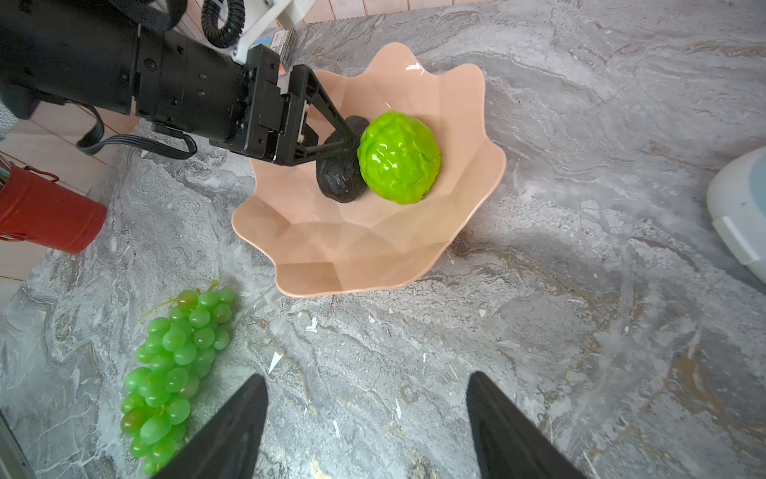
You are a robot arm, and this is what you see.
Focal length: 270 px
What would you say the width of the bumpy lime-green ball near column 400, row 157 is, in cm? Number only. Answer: 7.5
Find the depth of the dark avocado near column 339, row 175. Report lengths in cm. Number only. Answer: 26.2
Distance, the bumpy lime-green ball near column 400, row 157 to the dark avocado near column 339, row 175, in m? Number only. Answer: 0.065
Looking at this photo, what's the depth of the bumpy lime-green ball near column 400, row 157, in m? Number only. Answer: 0.230
